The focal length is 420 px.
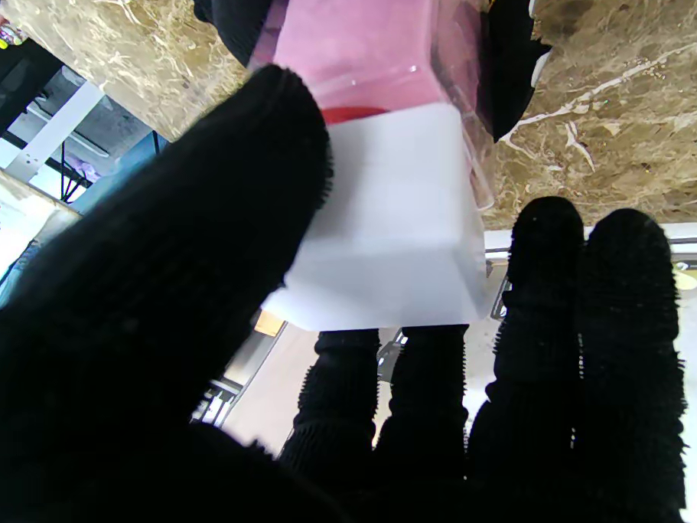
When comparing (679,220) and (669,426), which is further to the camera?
(679,220)

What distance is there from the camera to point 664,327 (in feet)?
0.271

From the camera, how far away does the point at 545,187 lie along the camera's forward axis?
46.6cm

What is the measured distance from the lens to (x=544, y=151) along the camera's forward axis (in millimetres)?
420

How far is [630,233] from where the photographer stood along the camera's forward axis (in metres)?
0.086

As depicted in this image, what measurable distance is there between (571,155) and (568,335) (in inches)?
14.72

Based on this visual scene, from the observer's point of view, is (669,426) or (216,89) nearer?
(669,426)

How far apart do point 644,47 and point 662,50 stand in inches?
0.52

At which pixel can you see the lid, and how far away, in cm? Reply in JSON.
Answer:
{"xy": [396, 219], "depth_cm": 8.7}

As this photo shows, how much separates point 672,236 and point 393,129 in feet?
1.592

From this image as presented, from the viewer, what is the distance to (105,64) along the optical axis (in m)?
0.647

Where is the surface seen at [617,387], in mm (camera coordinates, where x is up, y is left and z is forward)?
(-28, -60, 86)

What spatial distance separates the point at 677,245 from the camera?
422 millimetres

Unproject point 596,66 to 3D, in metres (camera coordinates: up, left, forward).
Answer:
(0.157, -0.199, 0.318)

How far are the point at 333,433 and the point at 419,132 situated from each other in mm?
86

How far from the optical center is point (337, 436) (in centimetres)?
12.1

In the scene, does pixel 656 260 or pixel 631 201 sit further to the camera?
pixel 631 201

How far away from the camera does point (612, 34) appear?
0.961ft
